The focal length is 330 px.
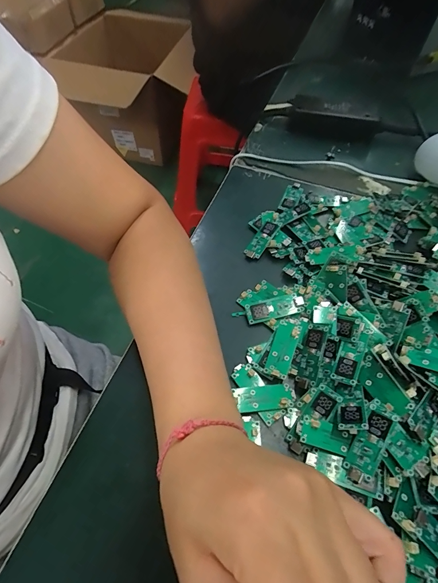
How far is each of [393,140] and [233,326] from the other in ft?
1.171

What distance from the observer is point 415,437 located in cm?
21.6

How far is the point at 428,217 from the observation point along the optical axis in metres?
0.363

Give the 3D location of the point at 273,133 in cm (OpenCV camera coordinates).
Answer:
(7.6, -22.1, 46.3)

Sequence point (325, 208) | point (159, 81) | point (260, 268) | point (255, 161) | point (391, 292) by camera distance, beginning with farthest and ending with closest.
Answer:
point (159, 81)
point (255, 161)
point (325, 208)
point (260, 268)
point (391, 292)

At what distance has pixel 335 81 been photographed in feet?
1.674

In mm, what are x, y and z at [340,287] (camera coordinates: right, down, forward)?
(105, -3, 282)

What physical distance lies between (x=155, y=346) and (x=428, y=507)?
203 mm

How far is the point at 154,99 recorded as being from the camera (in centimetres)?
126.2

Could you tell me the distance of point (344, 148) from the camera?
0.441 meters

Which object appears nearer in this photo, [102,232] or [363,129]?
[102,232]

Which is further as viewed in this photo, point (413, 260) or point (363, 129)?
point (363, 129)

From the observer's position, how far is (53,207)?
213 mm

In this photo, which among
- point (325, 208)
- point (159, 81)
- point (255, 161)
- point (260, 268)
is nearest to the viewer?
point (260, 268)

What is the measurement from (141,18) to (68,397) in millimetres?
1751

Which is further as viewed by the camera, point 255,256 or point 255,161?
point 255,161

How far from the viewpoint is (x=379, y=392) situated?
23.9cm

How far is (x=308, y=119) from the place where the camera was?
18.24 inches

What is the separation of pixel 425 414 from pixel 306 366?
85 millimetres

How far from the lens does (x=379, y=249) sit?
1.064ft

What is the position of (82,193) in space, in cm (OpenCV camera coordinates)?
(-9.0, -6.5, 21.5)

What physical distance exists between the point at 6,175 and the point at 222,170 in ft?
4.707

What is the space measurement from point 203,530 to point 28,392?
0.764ft
